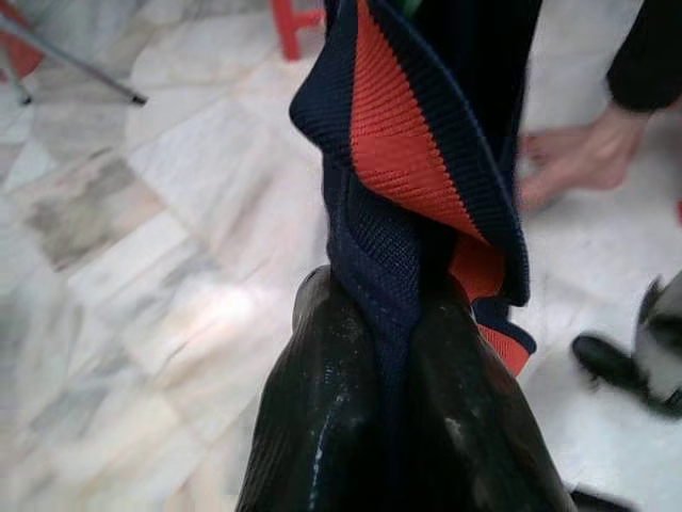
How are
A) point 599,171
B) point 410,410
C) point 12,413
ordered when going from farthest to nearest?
point 12,413
point 599,171
point 410,410

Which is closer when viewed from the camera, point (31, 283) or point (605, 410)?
point (605, 410)

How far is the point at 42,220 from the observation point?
110.3cm

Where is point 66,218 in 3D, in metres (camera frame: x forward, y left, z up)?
(1.090, 0.709, 0.091)

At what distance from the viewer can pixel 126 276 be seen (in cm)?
99.8

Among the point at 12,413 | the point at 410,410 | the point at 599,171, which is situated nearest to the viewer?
the point at 410,410

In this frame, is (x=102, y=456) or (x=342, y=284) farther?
(x=102, y=456)

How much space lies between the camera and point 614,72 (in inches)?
26.84

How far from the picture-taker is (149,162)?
43.26 inches

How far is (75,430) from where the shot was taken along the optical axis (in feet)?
2.963

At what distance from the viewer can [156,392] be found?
89.5cm

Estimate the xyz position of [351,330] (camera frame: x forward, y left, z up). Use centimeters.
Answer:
(6.2, -0.1, -1.1)

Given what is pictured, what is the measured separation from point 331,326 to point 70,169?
1.328 m

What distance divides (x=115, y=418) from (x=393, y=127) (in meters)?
1.032

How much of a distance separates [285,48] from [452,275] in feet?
3.795

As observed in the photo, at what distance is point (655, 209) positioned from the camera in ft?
2.798

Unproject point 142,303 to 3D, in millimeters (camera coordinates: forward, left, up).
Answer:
(968, 458, -111)

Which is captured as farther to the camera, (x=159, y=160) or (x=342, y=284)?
(x=159, y=160)

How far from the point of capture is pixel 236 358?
2.901ft

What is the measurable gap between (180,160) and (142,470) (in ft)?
2.317

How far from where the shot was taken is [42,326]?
99.8cm

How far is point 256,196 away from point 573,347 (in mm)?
725

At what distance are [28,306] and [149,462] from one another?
19.64 inches
